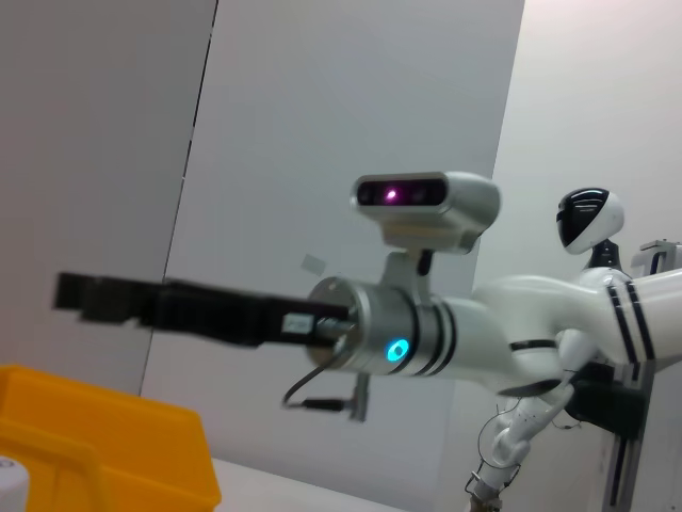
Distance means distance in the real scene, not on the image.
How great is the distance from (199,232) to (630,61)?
7.057ft

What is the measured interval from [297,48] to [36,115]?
37.7 cm

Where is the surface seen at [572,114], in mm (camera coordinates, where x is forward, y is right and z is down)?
(2475, 902, -546)

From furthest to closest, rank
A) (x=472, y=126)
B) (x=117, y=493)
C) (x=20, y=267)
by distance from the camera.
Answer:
(x=472, y=126), (x=20, y=267), (x=117, y=493)

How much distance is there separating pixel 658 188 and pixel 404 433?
202.3cm

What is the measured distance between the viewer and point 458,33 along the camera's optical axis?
828 mm

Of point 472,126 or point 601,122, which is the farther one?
point 601,122

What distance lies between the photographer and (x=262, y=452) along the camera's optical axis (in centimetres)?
83.8

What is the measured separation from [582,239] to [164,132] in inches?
60.16

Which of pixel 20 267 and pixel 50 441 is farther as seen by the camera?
pixel 20 267

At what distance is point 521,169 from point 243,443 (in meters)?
1.959

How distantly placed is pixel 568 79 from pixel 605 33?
0.704 feet

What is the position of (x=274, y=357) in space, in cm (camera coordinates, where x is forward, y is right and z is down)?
(84.4, -7.7, 12.9)

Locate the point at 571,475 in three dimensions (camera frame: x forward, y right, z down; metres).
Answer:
(2.472, 0.896, 0.816)

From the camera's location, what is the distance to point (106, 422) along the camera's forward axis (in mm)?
541

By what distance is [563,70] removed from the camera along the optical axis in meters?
2.483

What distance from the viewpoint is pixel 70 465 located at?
40.5 centimetres

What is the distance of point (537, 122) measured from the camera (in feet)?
8.195

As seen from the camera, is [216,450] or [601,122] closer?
[216,450]

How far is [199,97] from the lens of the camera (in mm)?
872

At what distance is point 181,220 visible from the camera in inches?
34.30

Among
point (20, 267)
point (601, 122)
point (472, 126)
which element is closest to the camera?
point (20, 267)

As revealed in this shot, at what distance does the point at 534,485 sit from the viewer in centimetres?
249.8
